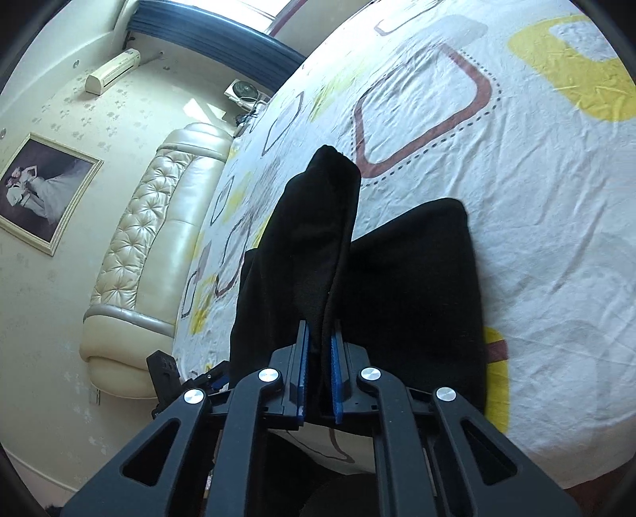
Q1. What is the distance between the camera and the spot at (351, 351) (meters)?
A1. The estimated depth of the spot at (351, 351) from the camera is 0.095 m.

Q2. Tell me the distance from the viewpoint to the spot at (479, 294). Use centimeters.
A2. Along the camera's viewing axis, the spot at (479, 294) is 12.5 cm out.

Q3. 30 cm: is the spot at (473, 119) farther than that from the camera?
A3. no

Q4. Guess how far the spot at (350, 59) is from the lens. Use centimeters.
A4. From where the picture was taken, the spot at (350, 59) is about 48.2 cm away.

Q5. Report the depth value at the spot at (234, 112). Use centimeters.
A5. The range from the camera to the spot at (234, 112) is 216.7 cm.

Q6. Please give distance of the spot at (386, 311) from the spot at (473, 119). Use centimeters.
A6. The straight-line distance between the spot at (386, 311) and the spot at (473, 119) is 20.0 cm.

